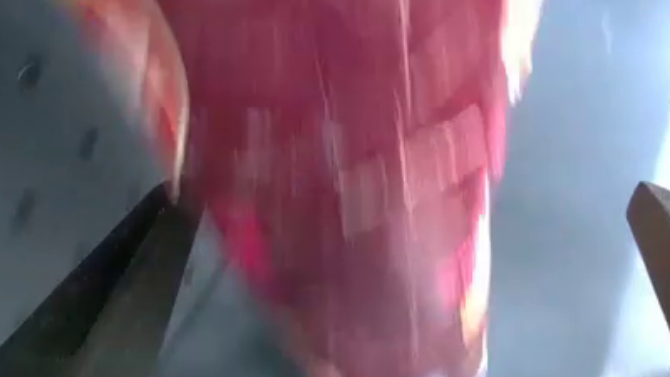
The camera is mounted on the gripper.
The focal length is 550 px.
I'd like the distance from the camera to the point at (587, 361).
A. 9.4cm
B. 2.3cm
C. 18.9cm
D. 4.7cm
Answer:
C.
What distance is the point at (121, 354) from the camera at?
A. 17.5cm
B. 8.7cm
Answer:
B.
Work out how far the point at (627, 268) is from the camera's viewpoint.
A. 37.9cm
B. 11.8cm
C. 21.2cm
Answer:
C.
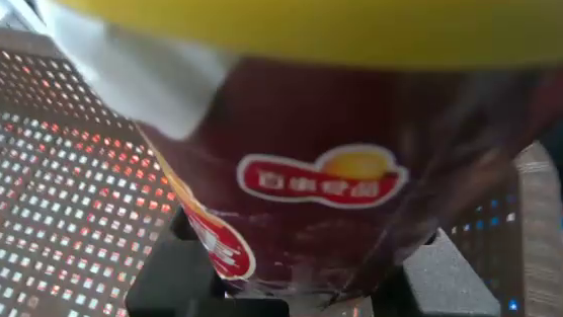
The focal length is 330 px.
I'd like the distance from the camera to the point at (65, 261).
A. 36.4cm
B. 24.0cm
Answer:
B.
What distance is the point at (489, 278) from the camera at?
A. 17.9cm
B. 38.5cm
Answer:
A.
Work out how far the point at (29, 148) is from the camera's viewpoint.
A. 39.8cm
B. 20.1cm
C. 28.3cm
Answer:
C.
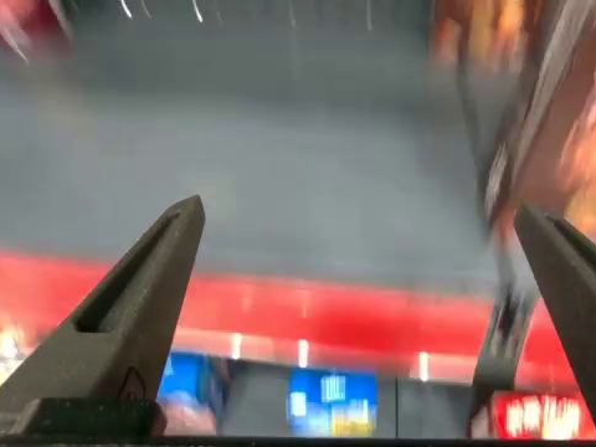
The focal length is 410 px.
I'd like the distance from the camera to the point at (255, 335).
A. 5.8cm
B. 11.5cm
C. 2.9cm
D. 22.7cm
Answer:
D.
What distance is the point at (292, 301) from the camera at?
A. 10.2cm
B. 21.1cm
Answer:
B.
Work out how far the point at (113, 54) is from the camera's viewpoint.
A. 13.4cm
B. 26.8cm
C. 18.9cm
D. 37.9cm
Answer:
D.
